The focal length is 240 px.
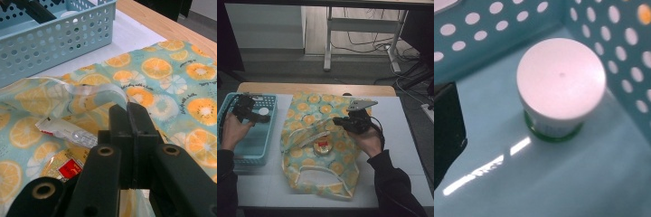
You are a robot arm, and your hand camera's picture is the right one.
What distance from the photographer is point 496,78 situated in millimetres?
171

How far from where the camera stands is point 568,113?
0.105 m

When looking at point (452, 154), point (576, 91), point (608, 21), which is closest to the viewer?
point (452, 154)

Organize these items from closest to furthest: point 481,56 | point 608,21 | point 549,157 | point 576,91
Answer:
point 576,91 → point 608,21 → point 549,157 → point 481,56

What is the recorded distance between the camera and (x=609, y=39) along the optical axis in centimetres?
13.8

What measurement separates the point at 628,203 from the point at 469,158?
10.1 centimetres

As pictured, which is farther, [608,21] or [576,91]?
[608,21]

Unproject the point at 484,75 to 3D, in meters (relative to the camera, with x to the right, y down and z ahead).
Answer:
(-0.039, -0.023, 0.172)

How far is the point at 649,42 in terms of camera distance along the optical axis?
0.361 ft

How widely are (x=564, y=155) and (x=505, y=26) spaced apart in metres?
0.092

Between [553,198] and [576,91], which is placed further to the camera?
[553,198]

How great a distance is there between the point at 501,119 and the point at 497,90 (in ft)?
0.068

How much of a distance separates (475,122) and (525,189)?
5.3cm

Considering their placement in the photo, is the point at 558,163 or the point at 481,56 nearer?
the point at 558,163

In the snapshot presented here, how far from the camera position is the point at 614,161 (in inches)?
5.90

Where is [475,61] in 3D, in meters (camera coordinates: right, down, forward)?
(-0.046, -0.033, 0.174)

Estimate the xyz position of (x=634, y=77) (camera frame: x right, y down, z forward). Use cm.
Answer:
(5.2, -1.7, 13.3)

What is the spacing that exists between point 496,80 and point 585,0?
7.7cm

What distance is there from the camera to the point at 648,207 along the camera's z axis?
0.141 meters

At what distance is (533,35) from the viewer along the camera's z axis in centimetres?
18.0

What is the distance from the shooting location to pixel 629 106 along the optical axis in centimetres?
15.2

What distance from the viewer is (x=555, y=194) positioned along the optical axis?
0.145m
